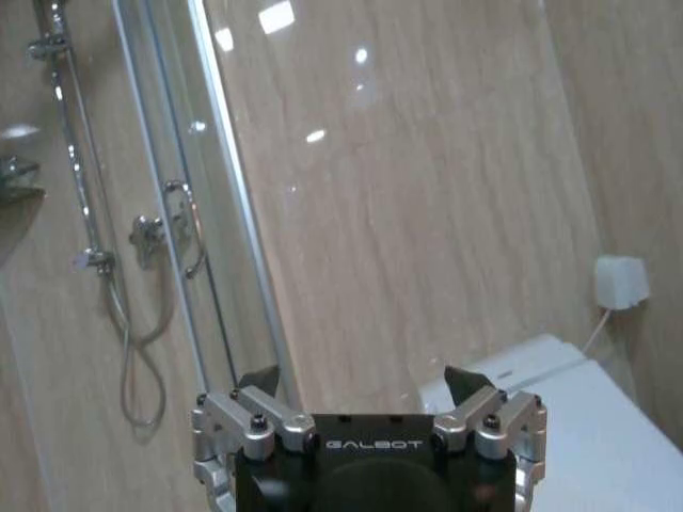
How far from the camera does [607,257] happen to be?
108.0 cm

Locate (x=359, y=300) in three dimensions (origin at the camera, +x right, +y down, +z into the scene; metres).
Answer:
(0.047, 0.101, 1.161)

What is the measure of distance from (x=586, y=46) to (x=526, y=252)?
490 millimetres

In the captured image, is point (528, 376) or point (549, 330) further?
point (549, 330)

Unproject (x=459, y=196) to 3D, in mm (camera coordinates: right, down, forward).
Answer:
(385, -160, 1162)

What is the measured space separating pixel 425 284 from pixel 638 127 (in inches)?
25.90

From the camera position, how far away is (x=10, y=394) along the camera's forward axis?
3.661 feet

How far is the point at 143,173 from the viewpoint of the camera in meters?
1.166

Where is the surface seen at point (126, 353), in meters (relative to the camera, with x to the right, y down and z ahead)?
(-0.737, 0.237, 1.154)

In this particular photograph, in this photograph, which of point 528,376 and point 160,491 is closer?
point 528,376

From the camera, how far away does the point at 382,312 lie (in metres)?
1.159

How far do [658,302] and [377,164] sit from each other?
2.874ft

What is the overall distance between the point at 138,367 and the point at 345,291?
0.726 metres

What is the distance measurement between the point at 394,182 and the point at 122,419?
1.098 meters

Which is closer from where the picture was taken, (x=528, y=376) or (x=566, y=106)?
(x=528, y=376)

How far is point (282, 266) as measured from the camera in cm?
116.5

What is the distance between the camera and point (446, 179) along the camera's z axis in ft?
3.816

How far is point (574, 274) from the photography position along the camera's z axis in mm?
1150

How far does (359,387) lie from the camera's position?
1.153 metres

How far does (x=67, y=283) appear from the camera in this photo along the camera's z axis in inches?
45.75

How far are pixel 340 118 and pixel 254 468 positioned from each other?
1.124 meters
